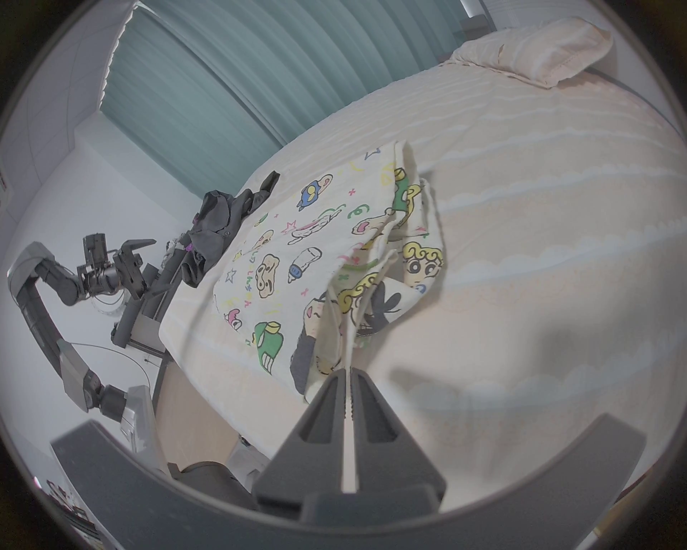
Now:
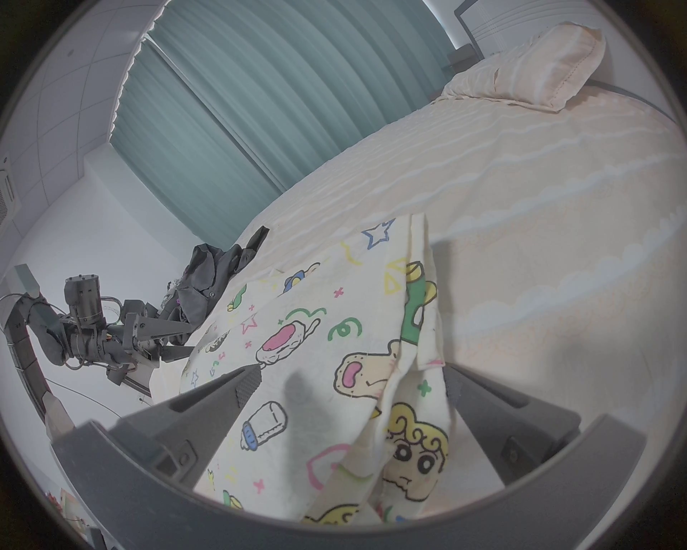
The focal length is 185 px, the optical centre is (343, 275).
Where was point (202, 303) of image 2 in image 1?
[219, 241]
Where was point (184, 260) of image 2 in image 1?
[182, 218]
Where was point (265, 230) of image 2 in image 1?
[276, 175]
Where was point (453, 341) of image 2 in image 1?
[440, 211]
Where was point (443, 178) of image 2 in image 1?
[440, 128]
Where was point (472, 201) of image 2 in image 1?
[459, 142]
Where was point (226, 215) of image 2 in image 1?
[224, 170]
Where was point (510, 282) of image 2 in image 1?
[476, 183]
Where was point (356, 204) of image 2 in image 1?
[369, 146]
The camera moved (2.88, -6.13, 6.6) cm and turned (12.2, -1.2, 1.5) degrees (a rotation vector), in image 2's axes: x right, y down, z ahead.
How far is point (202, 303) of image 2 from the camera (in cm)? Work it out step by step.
Same point in image 1: (219, 241)
Lens distortion: too large to triangulate
Depth by eye ~ 43.1 cm
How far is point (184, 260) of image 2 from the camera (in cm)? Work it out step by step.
Same point in image 1: (182, 218)
Lens distortion: too large to triangulate
Depth by eye ~ 197.3 cm
